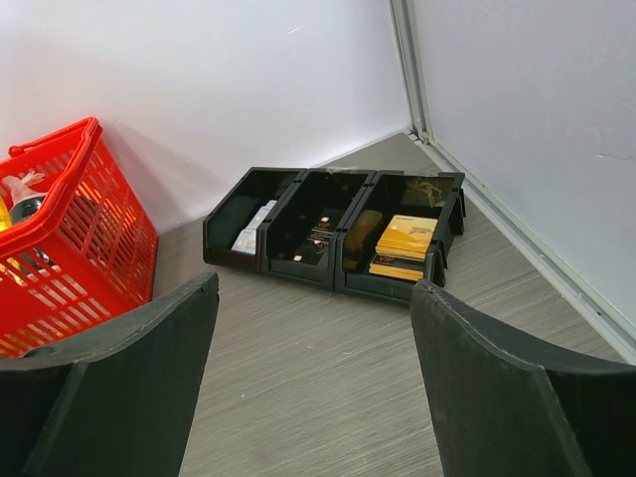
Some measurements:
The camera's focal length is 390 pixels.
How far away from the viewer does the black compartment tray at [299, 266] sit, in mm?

523 mm

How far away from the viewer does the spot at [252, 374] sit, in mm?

465 mm

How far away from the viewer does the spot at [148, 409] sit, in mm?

91 mm

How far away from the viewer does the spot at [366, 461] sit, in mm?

358 mm

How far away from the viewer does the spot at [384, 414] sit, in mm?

382 mm

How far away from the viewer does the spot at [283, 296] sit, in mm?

539 mm

